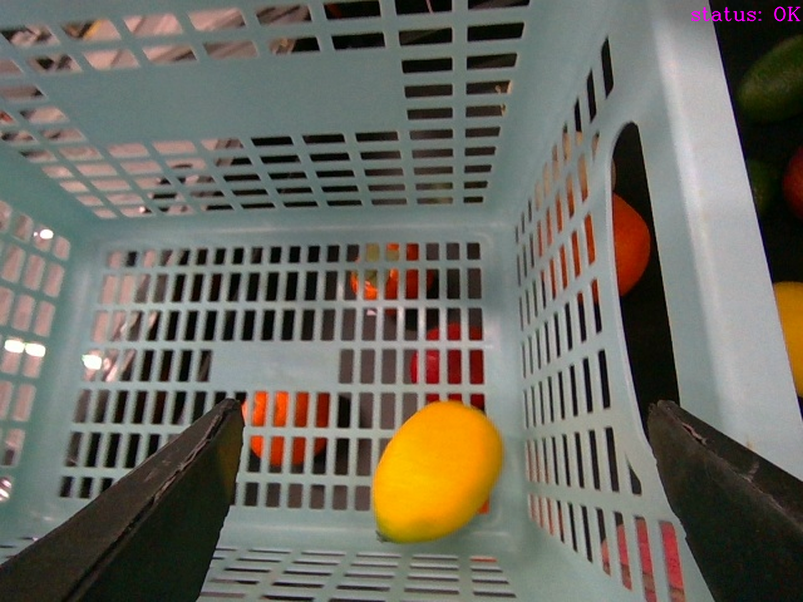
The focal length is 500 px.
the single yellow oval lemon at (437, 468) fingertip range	18 centimetres.
